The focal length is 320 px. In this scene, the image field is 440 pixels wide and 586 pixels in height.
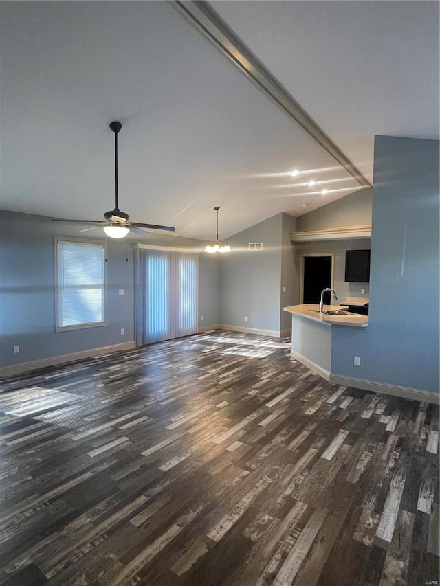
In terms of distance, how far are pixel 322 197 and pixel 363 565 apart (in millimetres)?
6856

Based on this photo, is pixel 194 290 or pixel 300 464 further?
pixel 194 290

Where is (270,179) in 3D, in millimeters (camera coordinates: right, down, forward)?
(908, -2038, 5676)

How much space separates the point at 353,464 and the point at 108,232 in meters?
3.12

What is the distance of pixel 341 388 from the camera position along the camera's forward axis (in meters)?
4.27

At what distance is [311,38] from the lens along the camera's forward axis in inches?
96.5

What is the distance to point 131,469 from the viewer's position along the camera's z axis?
248 centimetres

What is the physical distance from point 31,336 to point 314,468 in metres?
4.62

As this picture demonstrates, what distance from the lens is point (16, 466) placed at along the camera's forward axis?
2520 mm

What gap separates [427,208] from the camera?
3.82m

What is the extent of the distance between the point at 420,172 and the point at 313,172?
204 centimetres

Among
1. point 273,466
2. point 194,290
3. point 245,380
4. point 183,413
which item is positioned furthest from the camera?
point 194,290

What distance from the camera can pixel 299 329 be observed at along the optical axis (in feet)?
18.8

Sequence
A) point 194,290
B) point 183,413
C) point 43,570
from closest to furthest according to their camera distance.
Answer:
point 43,570
point 183,413
point 194,290

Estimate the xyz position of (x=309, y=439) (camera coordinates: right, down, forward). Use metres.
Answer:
(0.84, 1.36, 2.94)

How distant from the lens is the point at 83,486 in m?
2.29

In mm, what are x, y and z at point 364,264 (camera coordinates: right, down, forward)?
(3401, -662, 7426)

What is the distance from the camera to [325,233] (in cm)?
750

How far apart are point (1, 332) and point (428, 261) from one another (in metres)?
5.92

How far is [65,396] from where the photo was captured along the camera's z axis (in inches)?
157

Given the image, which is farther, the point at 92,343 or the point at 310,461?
the point at 92,343

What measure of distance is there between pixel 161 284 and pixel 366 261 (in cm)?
482

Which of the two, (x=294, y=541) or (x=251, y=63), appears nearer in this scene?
(x=294, y=541)
